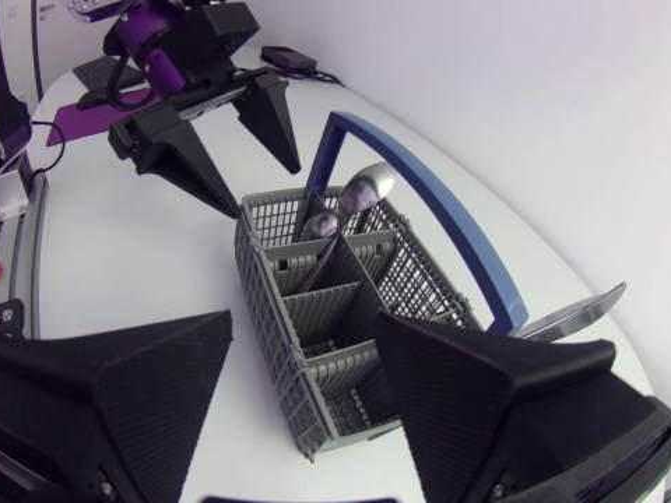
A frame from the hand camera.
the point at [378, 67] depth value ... 0.859 metres
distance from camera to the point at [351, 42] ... 0.901 metres
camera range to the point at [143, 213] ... 0.386 metres
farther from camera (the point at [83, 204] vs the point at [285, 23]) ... the point at [285, 23]
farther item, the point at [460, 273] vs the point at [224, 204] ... the point at [460, 273]
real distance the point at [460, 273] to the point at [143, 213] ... 0.477 metres
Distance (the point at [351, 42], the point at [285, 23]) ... 0.462 metres
